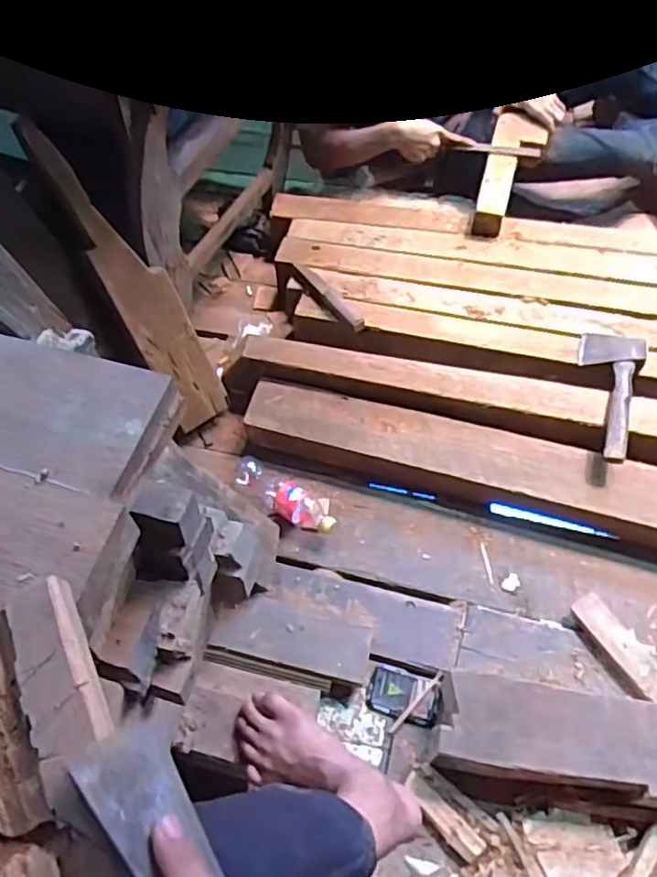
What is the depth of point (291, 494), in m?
1.133
